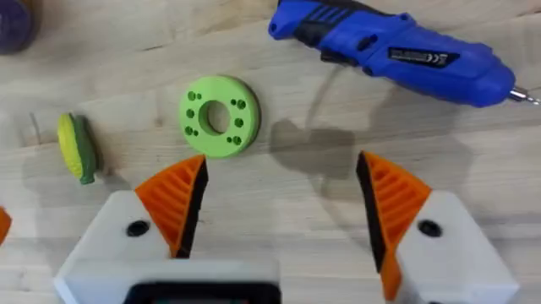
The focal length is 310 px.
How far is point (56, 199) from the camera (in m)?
0.45
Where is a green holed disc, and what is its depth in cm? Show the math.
Pixel: (221, 89)
Edge pixels: (219, 76), (219, 157)
Span in pixels = 157 − 76 = 81 px
Real span ≈ 8.6 cm
Distance = focal length × real span / span in pixels = 310 × 8.6 / 81 = 32.9 cm
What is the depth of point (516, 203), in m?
0.28
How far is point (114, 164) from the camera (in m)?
0.41
